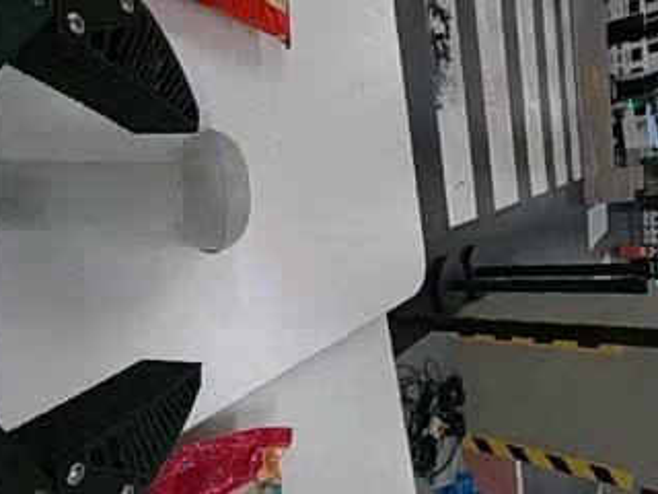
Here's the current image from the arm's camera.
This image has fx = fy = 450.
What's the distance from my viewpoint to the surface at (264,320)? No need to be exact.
~13 in
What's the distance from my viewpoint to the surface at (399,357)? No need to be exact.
~75 in
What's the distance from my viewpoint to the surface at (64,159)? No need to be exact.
~9 in
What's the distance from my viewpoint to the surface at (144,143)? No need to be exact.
~11 in
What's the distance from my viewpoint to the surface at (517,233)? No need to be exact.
~129 in
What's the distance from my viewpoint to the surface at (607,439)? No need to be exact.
~73 in
